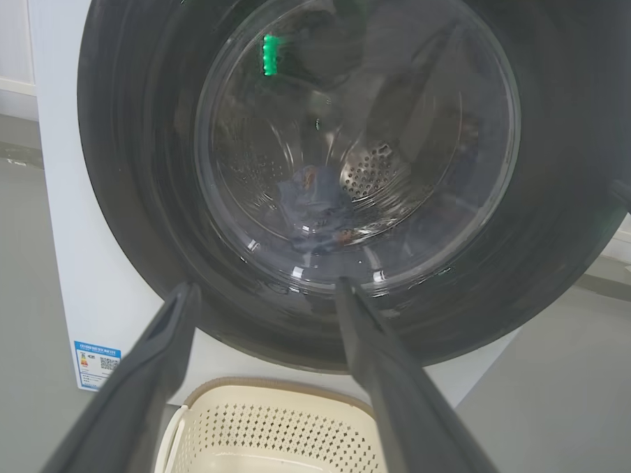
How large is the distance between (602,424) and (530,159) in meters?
0.738

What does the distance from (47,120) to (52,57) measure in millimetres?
57

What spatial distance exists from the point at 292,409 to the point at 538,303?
0.335m

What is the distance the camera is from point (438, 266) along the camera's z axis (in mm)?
377

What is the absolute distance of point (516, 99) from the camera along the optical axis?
288 millimetres

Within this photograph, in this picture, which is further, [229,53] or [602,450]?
[602,450]

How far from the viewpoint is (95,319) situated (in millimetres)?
409

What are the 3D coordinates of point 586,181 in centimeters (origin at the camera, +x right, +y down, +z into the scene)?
(22.9, -4.7, 30.5)

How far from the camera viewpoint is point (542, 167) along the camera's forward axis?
30.8 cm

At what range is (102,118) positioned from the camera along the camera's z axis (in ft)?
0.849

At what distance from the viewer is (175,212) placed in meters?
0.316

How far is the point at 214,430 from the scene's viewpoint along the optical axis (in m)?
0.477

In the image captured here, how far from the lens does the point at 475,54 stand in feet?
0.922

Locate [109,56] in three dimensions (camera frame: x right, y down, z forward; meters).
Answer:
(-0.157, -0.138, 0.238)

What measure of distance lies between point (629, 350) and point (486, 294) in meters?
0.969

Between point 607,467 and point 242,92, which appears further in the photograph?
point 607,467

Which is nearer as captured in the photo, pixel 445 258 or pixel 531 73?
pixel 531 73
